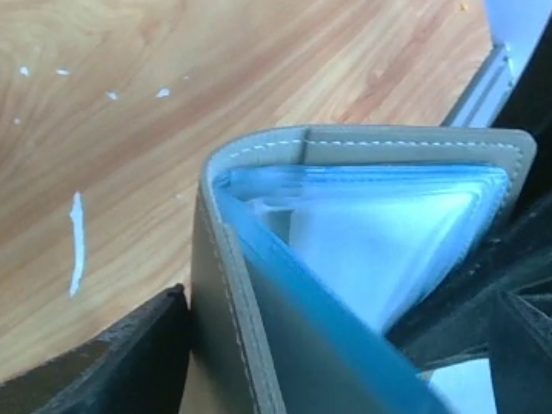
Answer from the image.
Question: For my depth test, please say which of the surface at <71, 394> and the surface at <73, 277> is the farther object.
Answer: the surface at <73, 277>

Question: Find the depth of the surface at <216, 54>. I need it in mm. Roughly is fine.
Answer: 294 millimetres

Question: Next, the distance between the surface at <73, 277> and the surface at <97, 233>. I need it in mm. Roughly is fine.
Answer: 18 millimetres

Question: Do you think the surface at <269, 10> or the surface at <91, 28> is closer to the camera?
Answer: the surface at <91, 28>

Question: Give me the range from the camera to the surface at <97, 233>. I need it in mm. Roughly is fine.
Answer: 234 millimetres

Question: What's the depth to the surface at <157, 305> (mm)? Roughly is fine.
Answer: 130 millimetres

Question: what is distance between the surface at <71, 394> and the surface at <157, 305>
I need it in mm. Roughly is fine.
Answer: 43 millimetres

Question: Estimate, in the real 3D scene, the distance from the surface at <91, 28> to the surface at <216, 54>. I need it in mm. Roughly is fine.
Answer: 68 millimetres

